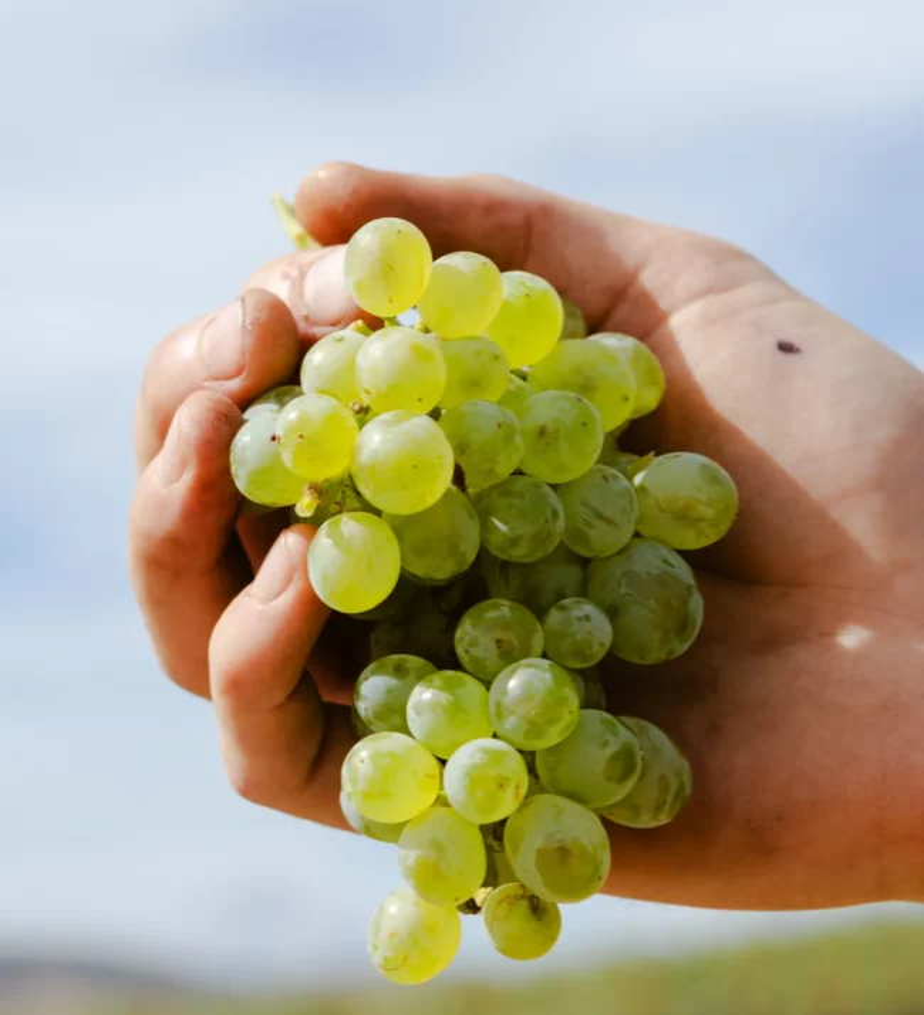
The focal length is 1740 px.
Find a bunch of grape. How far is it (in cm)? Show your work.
Position in the image: (488, 583)
Edge pixels: (454, 253), (528, 958)
Apparent size = sqrt((528 - 454)**2 + (958 - 253)**2) = 709 px
True size ~ 11.8 cm
Distance = focal length * true size / apparent size = 1740 * 11.8 / 709 = 29.0 cm
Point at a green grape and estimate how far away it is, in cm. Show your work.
Position in the image: (647, 602)
Edge pixels: (620, 550), (674, 657)
Apparent size = sqrt((674 - 620)**2 + (657 - 550)**2) = 120 px
True size ~ 2.0 cm
Distance = focal length * true size / apparent size = 1740 * 2.0 / 120 = 29.0 cm
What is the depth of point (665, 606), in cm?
29.4
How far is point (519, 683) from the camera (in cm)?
27.4
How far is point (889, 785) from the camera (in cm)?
33.3
